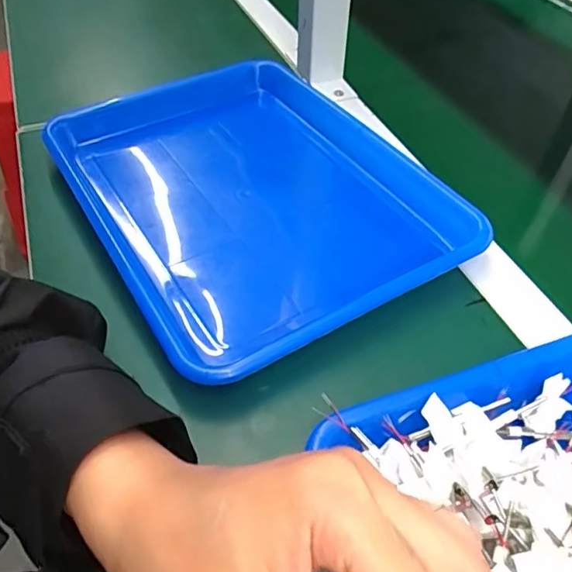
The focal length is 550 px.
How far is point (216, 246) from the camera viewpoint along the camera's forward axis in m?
0.418

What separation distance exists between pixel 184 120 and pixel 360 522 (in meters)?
0.469

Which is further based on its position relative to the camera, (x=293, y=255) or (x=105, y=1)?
(x=105, y=1)

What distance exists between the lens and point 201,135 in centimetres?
52.4

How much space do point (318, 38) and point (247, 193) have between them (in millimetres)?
225

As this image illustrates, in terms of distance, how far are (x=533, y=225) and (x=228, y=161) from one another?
666 millimetres

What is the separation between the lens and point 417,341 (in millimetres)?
382

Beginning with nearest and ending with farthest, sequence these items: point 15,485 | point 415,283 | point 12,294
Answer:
point 15,485 → point 12,294 → point 415,283

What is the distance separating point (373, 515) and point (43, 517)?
0.140 m

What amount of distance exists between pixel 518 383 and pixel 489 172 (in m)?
0.781

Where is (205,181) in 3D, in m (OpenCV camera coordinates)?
(-0.070, -0.090, 0.472)

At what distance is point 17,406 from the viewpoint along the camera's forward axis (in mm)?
214

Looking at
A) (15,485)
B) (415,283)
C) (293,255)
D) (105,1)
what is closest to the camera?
(15,485)

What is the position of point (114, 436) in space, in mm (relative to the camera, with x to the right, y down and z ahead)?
(-65, 57, 206)

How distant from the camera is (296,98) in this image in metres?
0.523

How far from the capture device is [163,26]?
101.0 centimetres

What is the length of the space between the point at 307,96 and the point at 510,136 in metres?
0.596

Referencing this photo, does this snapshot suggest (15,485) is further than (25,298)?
No

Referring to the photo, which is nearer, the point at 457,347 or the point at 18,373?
the point at 18,373

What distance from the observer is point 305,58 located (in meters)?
0.591

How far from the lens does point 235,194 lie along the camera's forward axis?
45.8cm

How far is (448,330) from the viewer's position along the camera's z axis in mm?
384

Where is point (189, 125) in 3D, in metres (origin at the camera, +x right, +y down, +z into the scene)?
(-0.095, -0.158, 0.536)
